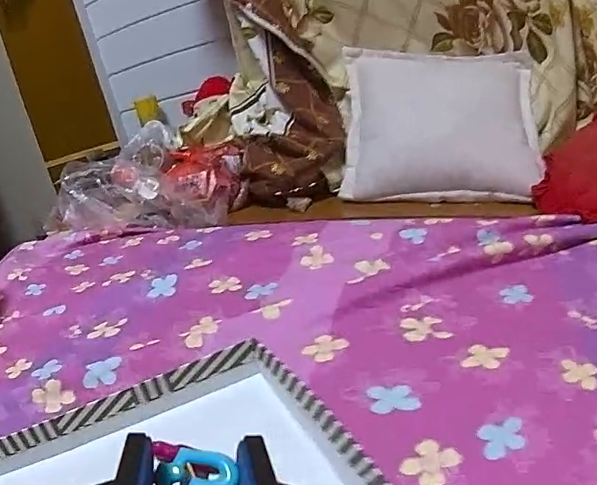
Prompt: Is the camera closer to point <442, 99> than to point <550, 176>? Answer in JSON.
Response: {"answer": false}

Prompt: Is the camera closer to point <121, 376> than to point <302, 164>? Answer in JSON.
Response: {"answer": true}

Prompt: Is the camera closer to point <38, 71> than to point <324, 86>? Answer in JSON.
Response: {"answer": false}

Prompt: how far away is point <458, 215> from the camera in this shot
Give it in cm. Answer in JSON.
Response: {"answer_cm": 78.1}

